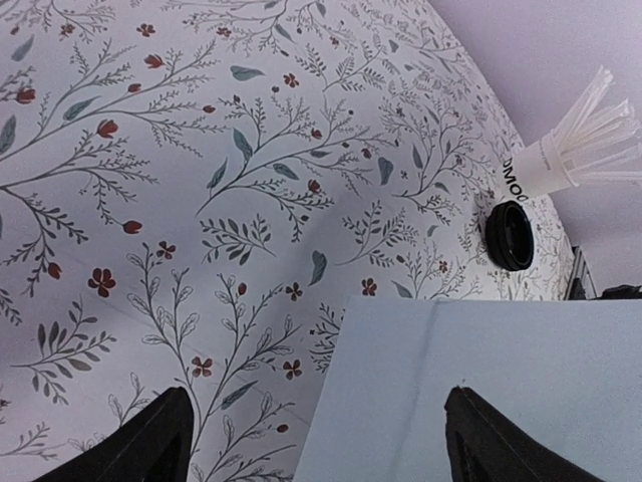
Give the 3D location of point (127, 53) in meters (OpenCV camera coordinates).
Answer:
(-0.152, -0.146, 0.218)

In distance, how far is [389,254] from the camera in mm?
297

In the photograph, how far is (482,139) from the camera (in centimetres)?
47.5

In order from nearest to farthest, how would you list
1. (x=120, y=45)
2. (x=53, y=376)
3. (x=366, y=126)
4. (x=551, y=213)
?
(x=53, y=376) < (x=120, y=45) < (x=366, y=126) < (x=551, y=213)

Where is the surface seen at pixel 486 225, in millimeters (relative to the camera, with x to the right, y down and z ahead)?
(211, -14, 395)

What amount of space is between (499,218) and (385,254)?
0.18 meters

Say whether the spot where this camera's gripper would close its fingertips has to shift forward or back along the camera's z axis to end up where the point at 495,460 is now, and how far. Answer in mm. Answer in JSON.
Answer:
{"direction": "back", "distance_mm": 32}

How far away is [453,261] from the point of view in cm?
34.5

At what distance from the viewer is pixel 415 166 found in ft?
1.17

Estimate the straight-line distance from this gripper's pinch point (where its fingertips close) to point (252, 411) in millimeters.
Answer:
128

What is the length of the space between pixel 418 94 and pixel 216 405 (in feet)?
1.36

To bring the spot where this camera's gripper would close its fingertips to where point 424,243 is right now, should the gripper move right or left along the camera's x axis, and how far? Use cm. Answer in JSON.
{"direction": "right", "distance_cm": 10.5}

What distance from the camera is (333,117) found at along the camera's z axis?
1.022ft

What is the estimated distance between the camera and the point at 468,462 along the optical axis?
7.6cm

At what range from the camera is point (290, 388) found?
216mm

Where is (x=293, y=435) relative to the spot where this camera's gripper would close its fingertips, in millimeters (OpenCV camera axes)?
(-17, 83, 112)

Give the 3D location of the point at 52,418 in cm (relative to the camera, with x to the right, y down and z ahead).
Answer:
(-15.0, 10.3, 13.4)

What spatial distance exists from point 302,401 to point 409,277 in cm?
14.8

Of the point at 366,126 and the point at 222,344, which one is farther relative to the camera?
the point at 366,126

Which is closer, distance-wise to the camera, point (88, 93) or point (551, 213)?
point (88, 93)

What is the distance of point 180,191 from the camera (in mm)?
216

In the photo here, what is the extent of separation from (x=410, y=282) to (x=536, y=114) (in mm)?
553

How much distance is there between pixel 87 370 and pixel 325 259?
18.3cm

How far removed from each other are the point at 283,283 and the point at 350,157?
13.7cm

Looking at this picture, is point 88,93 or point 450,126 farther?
point 450,126

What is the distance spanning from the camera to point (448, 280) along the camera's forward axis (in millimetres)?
331

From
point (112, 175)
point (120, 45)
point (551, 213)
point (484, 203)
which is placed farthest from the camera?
point (551, 213)
